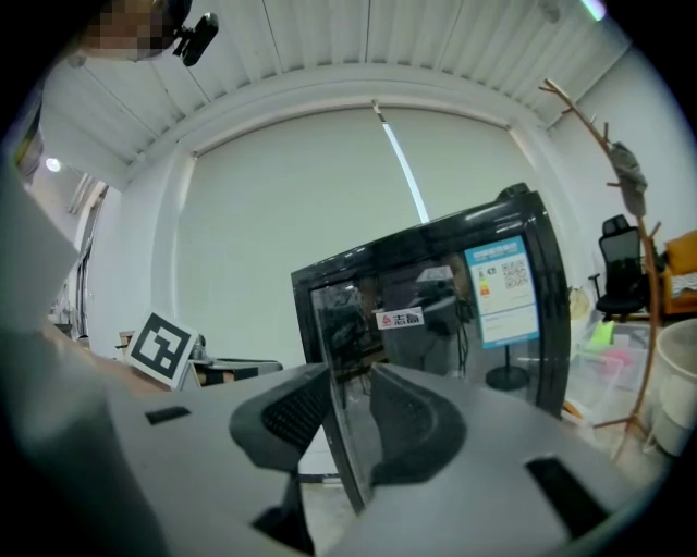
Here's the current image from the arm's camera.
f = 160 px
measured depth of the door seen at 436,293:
17.3 cm.
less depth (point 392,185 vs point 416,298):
Point 416,298.
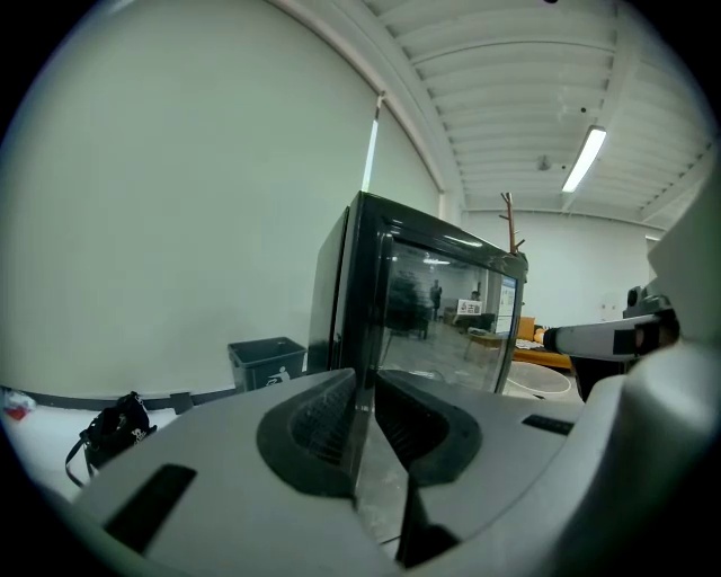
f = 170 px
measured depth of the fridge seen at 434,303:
18.0 cm.
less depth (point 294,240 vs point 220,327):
Point 220,327.
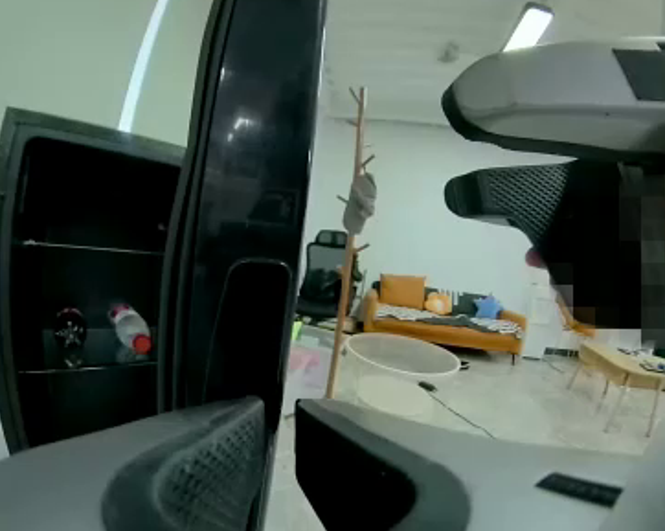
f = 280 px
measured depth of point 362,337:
176.3 cm.
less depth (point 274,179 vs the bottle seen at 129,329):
Point 274,179.
